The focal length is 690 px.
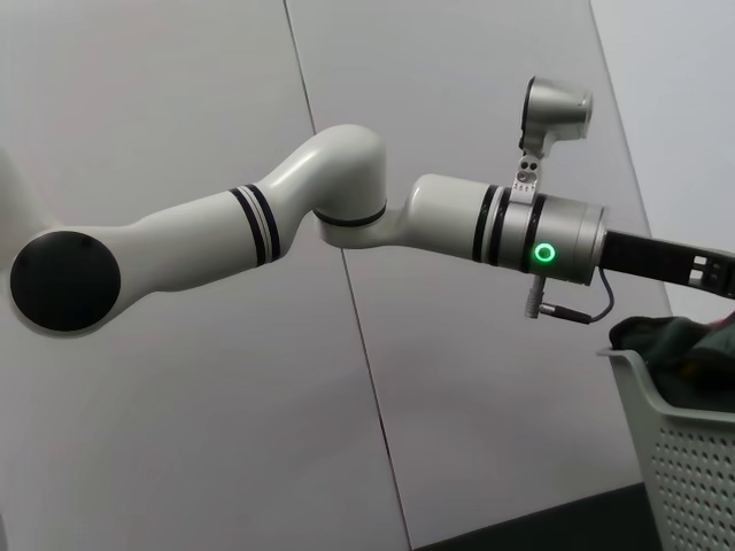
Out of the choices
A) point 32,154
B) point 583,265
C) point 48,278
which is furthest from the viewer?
point 32,154

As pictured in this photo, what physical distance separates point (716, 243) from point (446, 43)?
1.306 ft

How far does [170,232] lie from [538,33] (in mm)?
634

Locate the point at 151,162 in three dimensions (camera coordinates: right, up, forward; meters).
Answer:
(-0.249, 0.129, 0.780)

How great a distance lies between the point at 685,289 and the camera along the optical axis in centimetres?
87.3

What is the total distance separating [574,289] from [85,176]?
595 mm

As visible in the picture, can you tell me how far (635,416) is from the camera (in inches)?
18.97

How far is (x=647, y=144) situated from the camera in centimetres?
87.4

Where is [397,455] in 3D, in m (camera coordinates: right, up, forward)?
(0.027, -0.208, 0.819)

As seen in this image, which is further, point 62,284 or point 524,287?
point 524,287

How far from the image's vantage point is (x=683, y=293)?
87.5 centimetres

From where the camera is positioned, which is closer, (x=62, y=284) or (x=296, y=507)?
(x=62, y=284)

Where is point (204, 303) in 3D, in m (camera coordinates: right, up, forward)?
(-0.192, -0.029, 0.786)

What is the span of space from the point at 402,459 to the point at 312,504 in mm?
115

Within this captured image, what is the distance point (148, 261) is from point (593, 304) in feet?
2.00

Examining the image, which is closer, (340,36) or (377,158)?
(377,158)

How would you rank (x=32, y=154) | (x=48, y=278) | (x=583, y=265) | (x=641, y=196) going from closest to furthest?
(x=48, y=278) < (x=583, y=265) < (x=32, y=154) < (x=641, y=196)

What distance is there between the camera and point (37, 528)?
73.8 centimetres

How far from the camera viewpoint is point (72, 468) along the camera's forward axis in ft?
2.46

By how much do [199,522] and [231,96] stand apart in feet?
1.57

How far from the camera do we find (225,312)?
791mm

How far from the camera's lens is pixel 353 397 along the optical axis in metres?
0.82

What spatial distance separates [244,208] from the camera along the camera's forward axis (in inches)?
18.82
